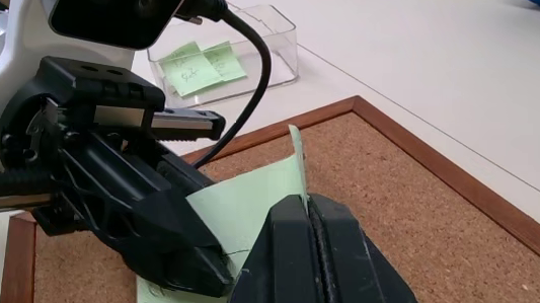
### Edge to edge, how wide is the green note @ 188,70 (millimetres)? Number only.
46

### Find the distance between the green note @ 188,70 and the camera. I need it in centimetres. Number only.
42.3

